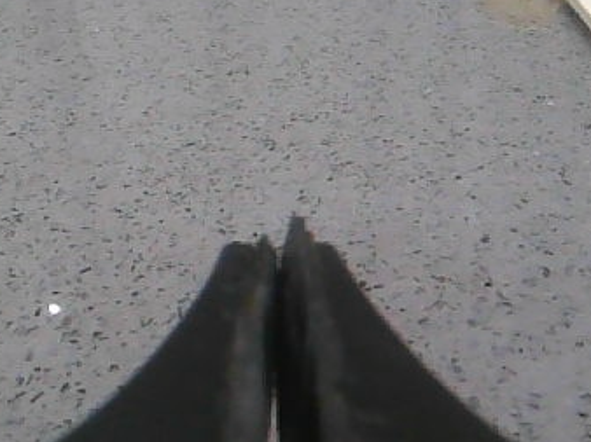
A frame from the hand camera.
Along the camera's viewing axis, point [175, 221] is 26.3cm out.
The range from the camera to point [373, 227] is 25.6cm.
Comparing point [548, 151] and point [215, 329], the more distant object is point [548, 151].
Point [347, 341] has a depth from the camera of 9.2cm.
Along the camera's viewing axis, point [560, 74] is 33.7cm out.
